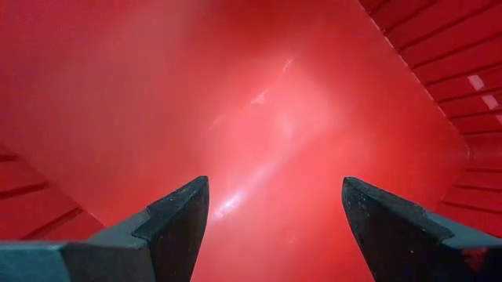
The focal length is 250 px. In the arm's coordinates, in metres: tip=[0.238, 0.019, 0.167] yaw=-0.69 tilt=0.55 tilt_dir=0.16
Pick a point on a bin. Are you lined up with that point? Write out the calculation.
Bin: at (278, 96)
Spot straight below the gripper: (210, 171)
Gap right in the picture ≈ 0.063 m
Gap up in the picture ≈ 0.073 m
Picture right, in the arm's axes = (cos(yaw), sin(yaw)) = (cos(-0.69), sin(-0.69)) = (0.771, -0.637)
Picture up, in the arm's axes = (-sin(yaw), cos(yaw)) = (0.637, 0.771)
Move = gap right · picture right + gap up · picture up = 0.063 · (0.771, -0.637) + 0.073 · (0.637, 0.771) = (0.095, 0.016) m
Target = tip + move = (0.238, 0.019) + (0.095, 0.016) = (0.333, 0.035) m
Length of the move = √(0.095² + 0.016²) = 0.096 m
Lined up (within 0.02 m)? 0.096 ≥ 0.02, so no
